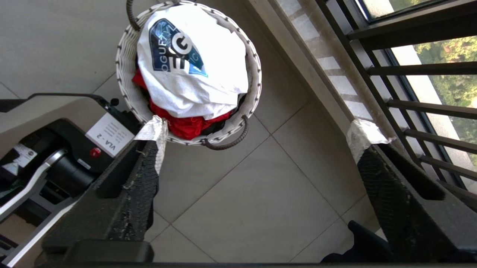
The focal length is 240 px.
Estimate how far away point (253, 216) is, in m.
1.307
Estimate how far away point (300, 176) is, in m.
1.288
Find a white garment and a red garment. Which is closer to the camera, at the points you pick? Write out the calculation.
White garment: at (191, 52), depth ≈ 60.3 cm
Red garment: at (188, 127), depth ≈ 70.3 cm
Depths: 60.3 < 70.3
Answer: white garment
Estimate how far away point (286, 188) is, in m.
1.294
